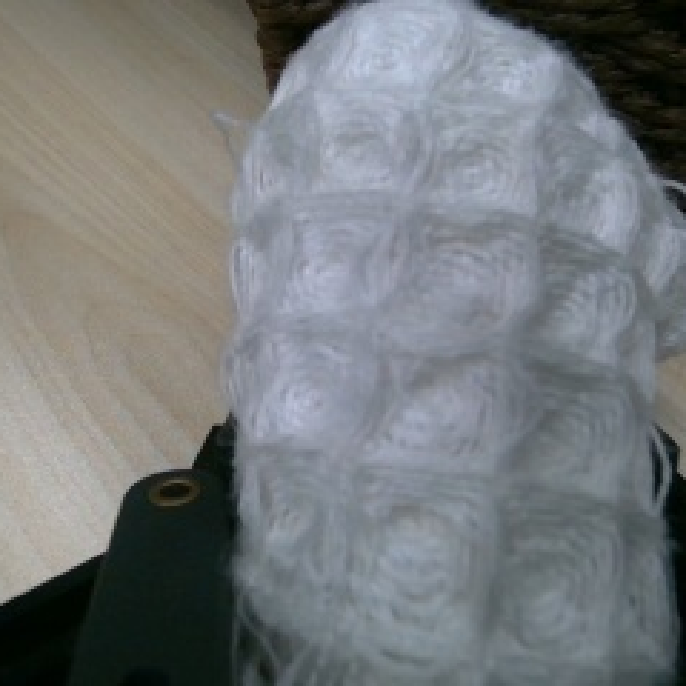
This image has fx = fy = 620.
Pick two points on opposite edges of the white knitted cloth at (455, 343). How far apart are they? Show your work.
Actual span ≈ 6.0 cm
Endpoints: (230, 343), (684, 343)
Apparent span = 684 - 230 = 454 px
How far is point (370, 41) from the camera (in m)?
0.073
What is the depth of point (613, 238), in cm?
7.0
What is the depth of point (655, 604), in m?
0.063
